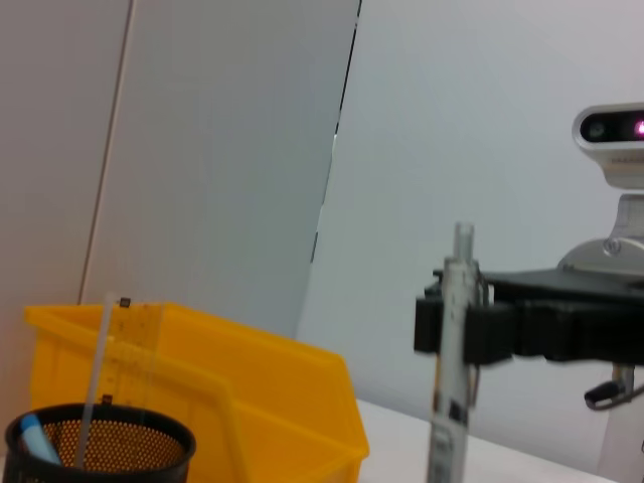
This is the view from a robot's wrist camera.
- What's the distance from my viewpoint to the trash can at (262, 387)? Reply in plain English.
- It's 48.3 cm away.
- distance from camera to the pen holder at (101, 449)? Reply in plain English.
- Roughly 31.9 cm.
- is pixel (175, 16) further away than 26 cm from cam
- yes
- closest to cam between pixel (154, 281) and pixel (536, 393)? Reply in plain English.
- Pretty sure it's pixel (154, 281).
- Which is closer to where the photo was taken from, pixel (82, 53) or pixel (422, 286)? Reply in plain English.
- Closer: pixel (82, 53)
- Give the 3D distance separating the trash can at (262, 387) and pixel (536, 393). Reply in plain English.
- About 40.4 cm.
- Distance, pixel (376, 328) to the pen holder at (101, 449)? Reply in plain English.
- 53.9 cm
